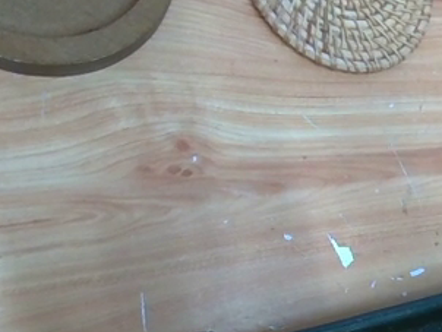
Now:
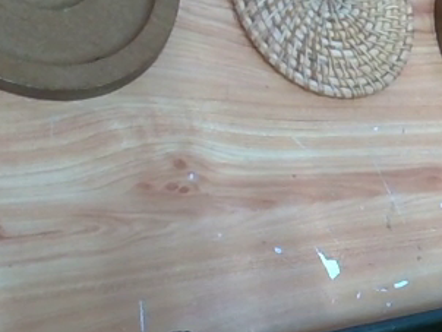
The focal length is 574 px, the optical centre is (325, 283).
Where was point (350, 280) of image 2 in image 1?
[364, 268]
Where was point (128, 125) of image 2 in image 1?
[126, 102]
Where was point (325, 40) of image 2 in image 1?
[338, 9]
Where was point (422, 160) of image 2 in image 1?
[440, 139]
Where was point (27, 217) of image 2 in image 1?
[18, 204]
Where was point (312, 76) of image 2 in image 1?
[324, 49]
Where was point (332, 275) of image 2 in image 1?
[346, 263]
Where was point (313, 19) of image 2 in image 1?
out of view
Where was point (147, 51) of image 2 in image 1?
[145, 22]
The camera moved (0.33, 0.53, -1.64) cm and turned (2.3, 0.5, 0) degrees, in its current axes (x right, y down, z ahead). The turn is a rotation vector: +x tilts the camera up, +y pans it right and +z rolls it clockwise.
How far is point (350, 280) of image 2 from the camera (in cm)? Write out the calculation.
In image 1: (364, 268)
Lens distortion: small
With the camera's turn undone = (364, 268) rotated by (-2.3, -0.5, 0) degrees = (359, 291)
Disparity in y = 291 - 280 = 11 px
Pixels from centre = 291 - 283 = 8 px
Depth = (focal length × move down - pixels from centre × move ahead) / disparity = (574 × 0.53 - 8 × (-1.64)) / 11 = (304.22 - (-13.12)) / 11 = 317.34 / 11 = 28.8 cm
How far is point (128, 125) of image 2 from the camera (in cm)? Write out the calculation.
In image 1: (126, 102)
Lens distortion: small
With the camera's turn undone = (126, 102) rotated by (-2.3, -0.5, 0) degrees = (123, 127)
Disparity in x = 123 - 128 = -5 px, too small to triangulate
Depth ≈ 24.2 cm
